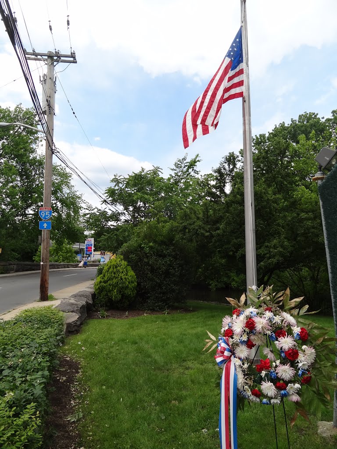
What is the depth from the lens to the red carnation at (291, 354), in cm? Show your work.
Edges: (284, 353), (298, 353)
True span parallel to the image plane ≈ 10.5 cm
Apparent span = 298 − 284 = 14 px
Focal length ≈ 310 px
Distance = focal length × true span ÷ apparent span = 310 × 10.5 ÷ 14 = 232.5 cm
